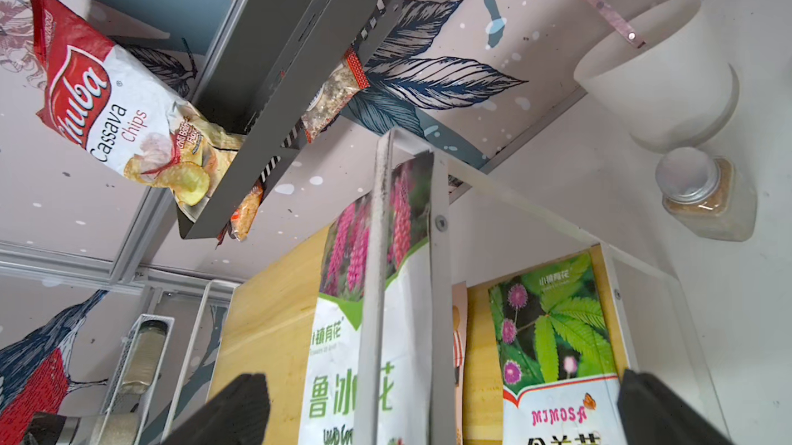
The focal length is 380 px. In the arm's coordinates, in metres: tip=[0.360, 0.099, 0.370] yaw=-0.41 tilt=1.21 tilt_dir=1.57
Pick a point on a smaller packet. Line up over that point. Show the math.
Smaller packet: pixel (345, 82)
Where the gripper would land: (768, 427)
Offset right in the picture ≈ -0.156 m
Offset up in the picture ≈ 0.236 m
Picture right, in the arm's axes = (cos(yaw), sin(yaw)) = (cos(-0.41), sin(-0.41)) = (0.917, -0.399)
Picture up, in the arm's axes = (-sin(yaw), cos(yaw)) = (0.399, 0.917)
Move = offset right × picture right + offset up × picture up = -0.156 × (0.917, -0.399) + 0.236 × (0.399, 0.917) = (-0.049, 0.279) m
Goal = tip + move = (0.360, 0.099) + (-0.049, 0.279) = (0.311, 0.378) m
Distance to move = √((-0.049)² + 0.279²) = 0.283 m
Lined up before the move (within 0.02 m)? 0.283 ≥ 0.02, so no
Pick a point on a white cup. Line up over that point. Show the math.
White cup: pixel (668, 87)
Where the gripper would land: (768, 427)
Offset right in the picture ≈ 0.040 m (measured in the arm's xy plane; from this camera angle, the point appears left of the landing spot)
Offset up in the picture ≈ 0.233 m
Picture right, in the arm's axes = (cos(yaw), sin(yaw)) = (cos(-0.41), sin(-0.41)) = (0.917, -0.399)
Picture up, in the arm's axes = (-sin(yaw), cos(yaw)) = (0.399, 0.917)
Move = offset right × picture right + offset up × picture up = 0.040 × (0.917, -0.399) + 0.233 × (0.399, 0.917) = (0.130, 0.198) m
Goal = tip + move = (0.360, 0.099) + (0.130, 0.198) = (0.490, 0.297) m
Distance to move = √(0.130² + 0.198²) = 0.237 m
Lined up before the move (within 0.02 m)? 0.237 ≥ 0.02, so no
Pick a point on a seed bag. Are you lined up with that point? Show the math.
Seed bag: pixel (326, 428)
Where the gripper would land: (768, 427)
Offset right in the picture ≈ -0.104 m
Offset up in the picture ≈ -0.007 m
Picture right, in the arm's axes = (cos(yaw), sin(yaw)) = (cos(-0.41), sin(-0.41)) = (0.917, -0.399)
Picture up, in the arm's axes = (-sin(yaw), cos(yaw)) = (0.399, 0.917)
Move = offset right × picture right + offset up × picture up = -0.104 × (0.917, -0.399) + (-0.007) × (0.399, 0.917) = (-0.098, 0.035) m
Goal = tip + move = (0.360, 0.099) + (-0.098, 0.035) = (0.262, 0.134) m
Distance to move = √((-0.098)² + 0.035²) = 0.104 m
Lined up (within 0.02 m)? 0.104 ≥ 0.02, so no
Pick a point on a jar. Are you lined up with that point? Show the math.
Jar: pixel (708, 196)
Where the gripper would land: (768, 427)
Offset right in the picture ≈ 0.035 m (measured in the arm's xy plane; from this camera angle, the point appears left of the landing spot)
Offset up in the picture ≈ 0.143 m
Picture right, in the arm's axes = (cos(yaw), sin(yaw)) = (cos(-0.41), sin(-0.41)) = (0.917, -0.399)
Picture up, in the arm's axes = (-sin(yaw), cos(yaw)) = (0.399, 0.917)
Move = offset right × picture right + offset up × picture up = 0.035 × (0.917, -0.399) + 0.143 × (0.399, 0.917) = (0.089, 0.117) m
Goal = tip + move = (0.360, 0.099) + (0.089, 0.117) = (0.449, 0.216) m
Distance to move = √(0.089² + 0.117²) = 0.147 m
Lined up (within 0.02 m)? 0.147 ≥ 0.02, so no
